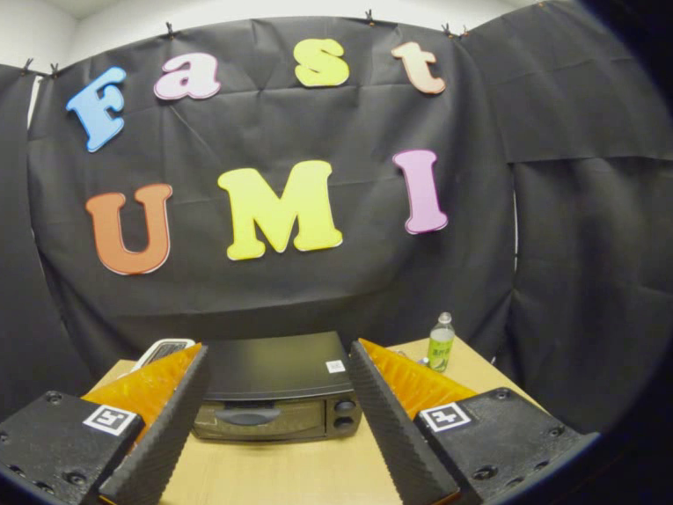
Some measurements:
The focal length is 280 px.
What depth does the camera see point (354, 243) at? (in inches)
34.5 inches
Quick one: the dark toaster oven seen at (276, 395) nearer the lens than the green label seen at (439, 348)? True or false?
true
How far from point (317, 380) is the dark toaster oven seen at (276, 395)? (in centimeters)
8.1 centimeters
